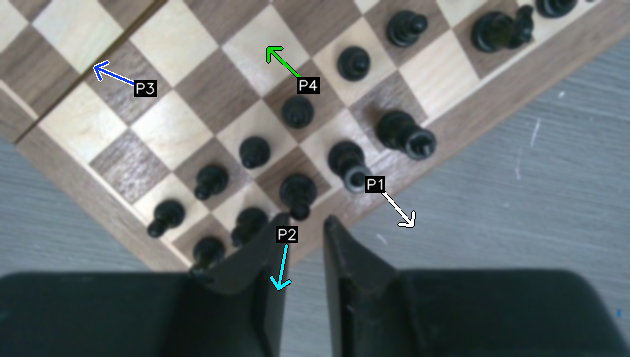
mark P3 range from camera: 15.0 cm.
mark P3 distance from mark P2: 13.5 cm.
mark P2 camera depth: 10.4 cm.
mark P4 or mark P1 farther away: Mark P1.
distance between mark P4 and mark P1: 14.0 cm.
